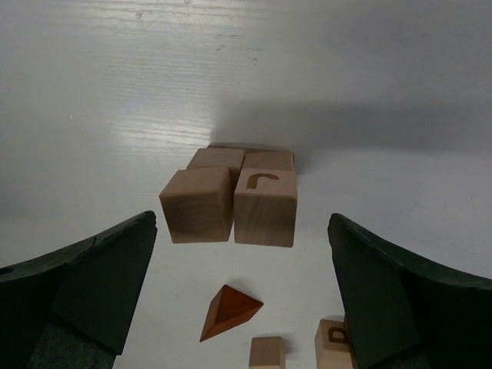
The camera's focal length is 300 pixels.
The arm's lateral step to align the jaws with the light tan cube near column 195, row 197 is 0.9 inches to the left.
